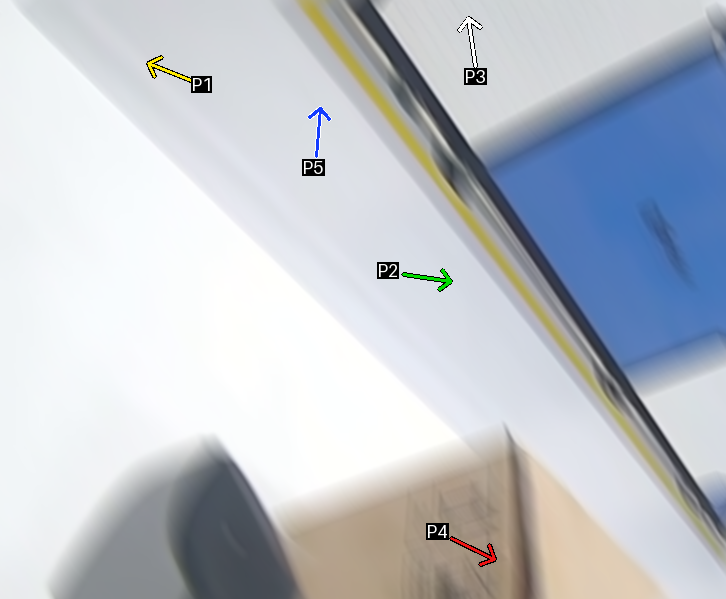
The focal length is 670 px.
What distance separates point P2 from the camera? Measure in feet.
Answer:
7.7
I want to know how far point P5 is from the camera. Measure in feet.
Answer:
6.9
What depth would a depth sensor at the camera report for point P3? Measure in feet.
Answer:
7.6
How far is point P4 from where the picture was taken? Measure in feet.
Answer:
0.9
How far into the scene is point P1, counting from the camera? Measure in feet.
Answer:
5.3
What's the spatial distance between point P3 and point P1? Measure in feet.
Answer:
3.6
